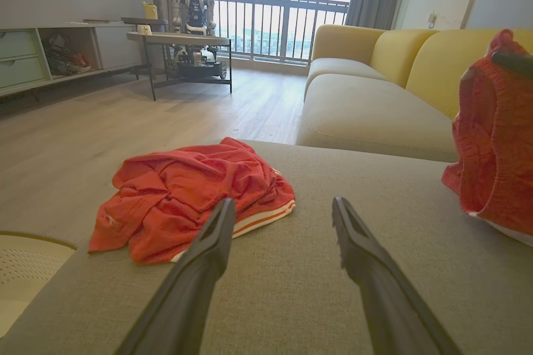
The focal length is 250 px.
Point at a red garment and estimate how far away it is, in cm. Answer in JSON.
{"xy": [173, 184], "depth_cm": 28.9}
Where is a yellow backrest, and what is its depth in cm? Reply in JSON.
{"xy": [399, 43], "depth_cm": 163.2}
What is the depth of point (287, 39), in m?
3.201
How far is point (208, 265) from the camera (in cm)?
7.8
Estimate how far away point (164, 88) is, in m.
2.083
